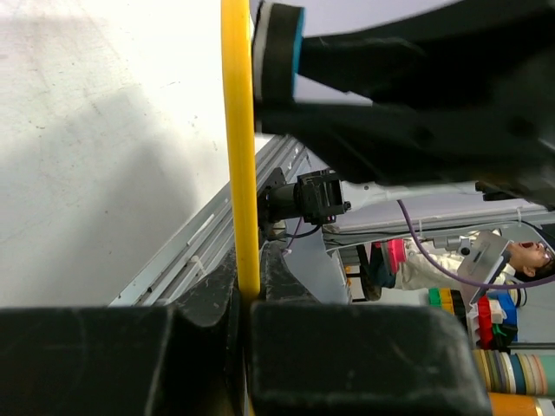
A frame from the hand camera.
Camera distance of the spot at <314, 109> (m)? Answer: 0.161 m
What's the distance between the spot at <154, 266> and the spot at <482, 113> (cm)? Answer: 32.1 cm
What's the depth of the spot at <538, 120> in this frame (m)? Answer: 0.128 m
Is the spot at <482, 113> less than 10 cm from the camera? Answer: no
